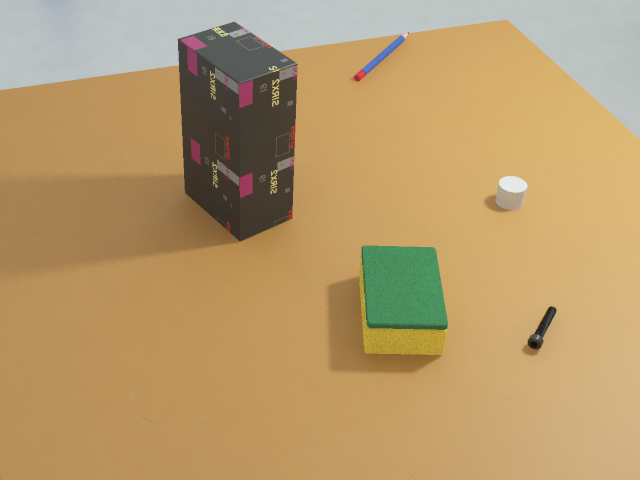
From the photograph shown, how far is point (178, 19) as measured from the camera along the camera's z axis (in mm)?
2746

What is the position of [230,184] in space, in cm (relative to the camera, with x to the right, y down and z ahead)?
(-8.1, -5.0, 92.7)

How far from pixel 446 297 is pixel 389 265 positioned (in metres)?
0.07

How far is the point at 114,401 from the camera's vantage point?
793 mm

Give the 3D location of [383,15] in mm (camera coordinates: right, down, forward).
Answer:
(175, -620, 2820)

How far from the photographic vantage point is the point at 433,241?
0.97 m

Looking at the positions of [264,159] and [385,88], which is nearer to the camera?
[264,159]

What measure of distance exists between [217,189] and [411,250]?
0.630 feet

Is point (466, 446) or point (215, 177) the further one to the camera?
point (215, 177)

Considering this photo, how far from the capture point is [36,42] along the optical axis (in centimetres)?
261.1

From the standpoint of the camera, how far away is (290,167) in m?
0.94

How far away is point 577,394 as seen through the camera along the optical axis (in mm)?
821

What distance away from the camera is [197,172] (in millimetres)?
971

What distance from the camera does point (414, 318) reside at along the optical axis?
0.83m

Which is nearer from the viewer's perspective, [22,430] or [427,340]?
[22,430]

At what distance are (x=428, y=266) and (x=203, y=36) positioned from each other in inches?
11.25

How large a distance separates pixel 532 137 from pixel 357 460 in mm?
500
